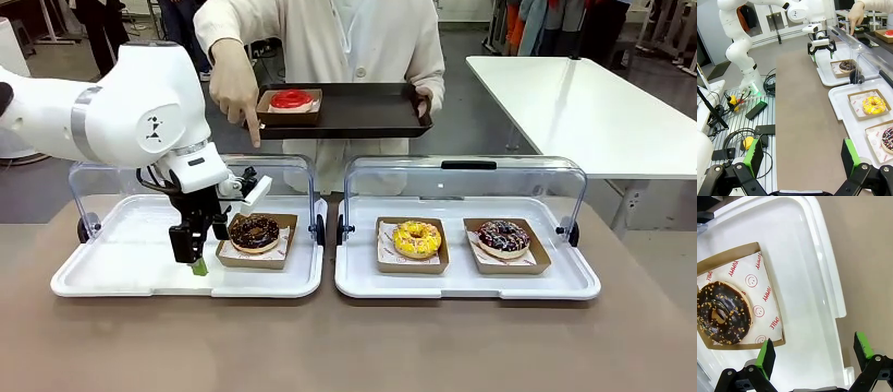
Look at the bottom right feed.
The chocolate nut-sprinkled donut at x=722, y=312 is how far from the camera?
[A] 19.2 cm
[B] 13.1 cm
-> [A]
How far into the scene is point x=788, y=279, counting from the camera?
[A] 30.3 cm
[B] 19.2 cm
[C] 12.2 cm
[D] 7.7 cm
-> [B]
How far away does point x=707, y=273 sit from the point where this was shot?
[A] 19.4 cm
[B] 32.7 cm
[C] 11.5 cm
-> [A]
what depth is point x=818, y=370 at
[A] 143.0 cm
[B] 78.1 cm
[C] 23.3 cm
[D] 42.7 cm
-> [C]
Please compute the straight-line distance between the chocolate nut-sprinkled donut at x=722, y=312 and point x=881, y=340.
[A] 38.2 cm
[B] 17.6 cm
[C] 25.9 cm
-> [C]
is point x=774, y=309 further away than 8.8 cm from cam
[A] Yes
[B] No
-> [A]
